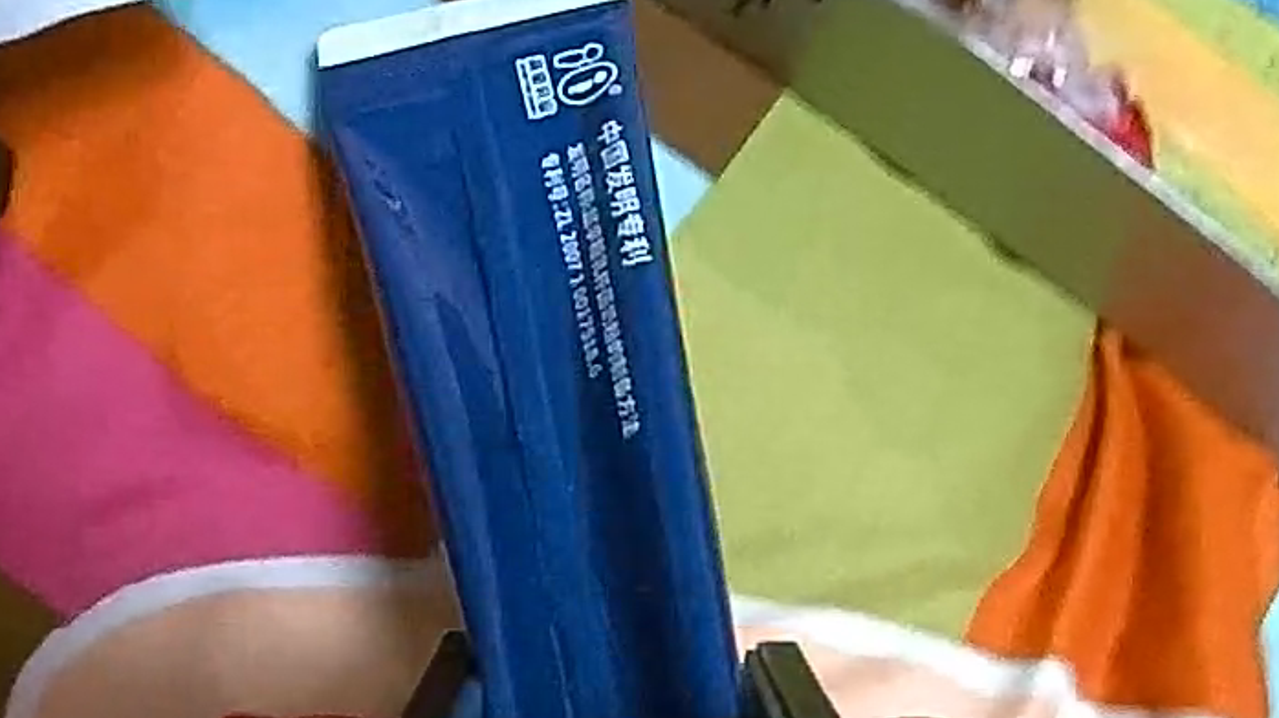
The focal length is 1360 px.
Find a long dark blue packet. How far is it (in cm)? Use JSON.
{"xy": [490, 129], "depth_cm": 15.8}
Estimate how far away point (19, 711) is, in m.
0.151
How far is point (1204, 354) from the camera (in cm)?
24.8
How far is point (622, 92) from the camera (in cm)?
16.4
